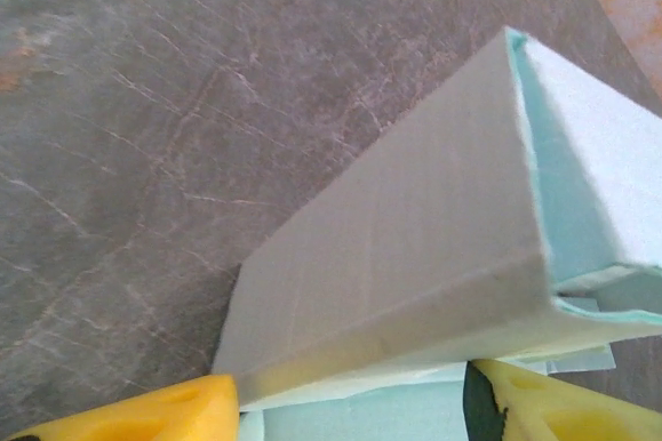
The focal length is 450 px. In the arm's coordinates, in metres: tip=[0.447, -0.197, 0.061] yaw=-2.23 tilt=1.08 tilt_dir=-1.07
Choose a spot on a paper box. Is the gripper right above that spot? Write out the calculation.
Paper box: at (407, 262)
Spot straight below the gripper: (350, 383)
Error right in the image ≈ -0.012 m (measured parallel to the ground, though from here the point appears right of the landing spot)
Error up in the image ≈ 0.014 m
Image right, in the arm's axes = (cos(yaw), sin(yaw)) = (cos(-2.23), sin(-2.23)) = (-0.612, -0.790)
Image up, in the arm's axes = (-sin(yaw), cos(yaw)) = (0.790, -0.612)
Move = error right × image right + error up × image up = -0.012 × (-0.612, -0.790) + 0.014 × (0.790, -0.612) = (0.018, 0.001) m
Target = tip + move = (0.447, -0.197) + (0.018, 0.001) = (0.465, -0.196) m
Distance to move = √(0.018² + 0.001²) = 0.018 m
Lined up (within 0.02 m)? 0.018 < 0.02, so yes
